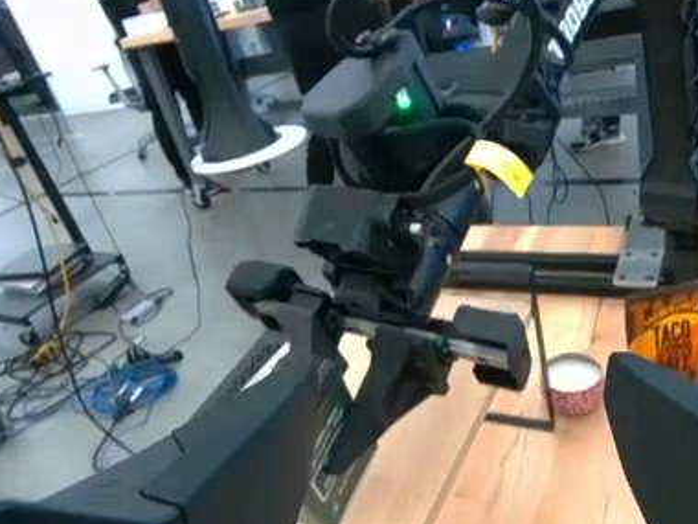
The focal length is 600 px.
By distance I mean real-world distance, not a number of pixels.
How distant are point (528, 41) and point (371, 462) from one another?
298 millimetres

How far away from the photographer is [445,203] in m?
0.342

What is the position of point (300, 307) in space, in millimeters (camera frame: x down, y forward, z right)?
(26, 342, -27)

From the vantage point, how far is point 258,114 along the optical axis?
81.18 inches

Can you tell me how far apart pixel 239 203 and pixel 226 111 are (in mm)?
1672

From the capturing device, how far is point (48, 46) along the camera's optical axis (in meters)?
4.814

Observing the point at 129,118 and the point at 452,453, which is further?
the point at 129,118

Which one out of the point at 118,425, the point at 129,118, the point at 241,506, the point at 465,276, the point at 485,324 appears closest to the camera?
the point at 241,506

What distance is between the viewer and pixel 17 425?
86.80 inches

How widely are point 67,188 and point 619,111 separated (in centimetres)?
360.3

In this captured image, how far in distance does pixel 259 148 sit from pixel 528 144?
1.722 metres

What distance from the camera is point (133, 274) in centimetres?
311.1

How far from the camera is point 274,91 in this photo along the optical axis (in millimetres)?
4036

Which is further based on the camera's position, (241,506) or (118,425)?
(118,425)

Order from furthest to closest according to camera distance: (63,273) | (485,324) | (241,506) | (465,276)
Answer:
(63,273) > (465,276) > (485,324) > (241,506)

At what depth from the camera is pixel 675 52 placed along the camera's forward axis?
504 mm

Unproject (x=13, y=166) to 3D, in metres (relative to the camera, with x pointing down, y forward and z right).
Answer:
(-0.410, 2.750, -1.438)

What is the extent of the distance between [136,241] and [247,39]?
54.24 inches

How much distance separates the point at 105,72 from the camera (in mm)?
5033

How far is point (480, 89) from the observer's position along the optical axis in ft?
1.258

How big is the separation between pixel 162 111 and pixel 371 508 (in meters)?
3.449

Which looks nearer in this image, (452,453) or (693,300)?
(452,453)

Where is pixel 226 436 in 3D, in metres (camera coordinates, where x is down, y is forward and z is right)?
(0.022, 0.075, -0.015)
